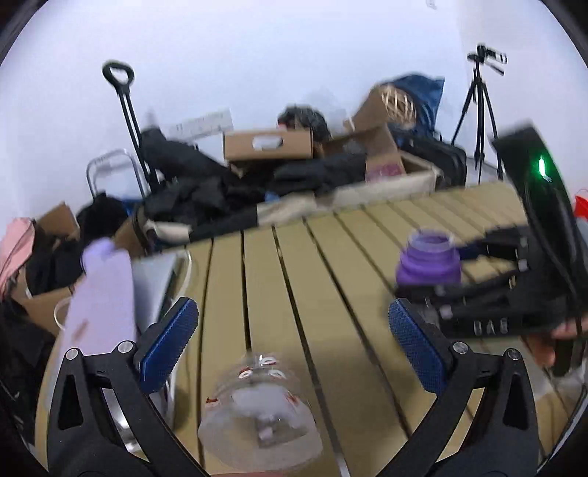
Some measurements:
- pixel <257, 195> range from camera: 52.4 centimetres
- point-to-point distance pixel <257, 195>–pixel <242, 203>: 4.1 centimetres
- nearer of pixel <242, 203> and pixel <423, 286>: pixel <423, 286>
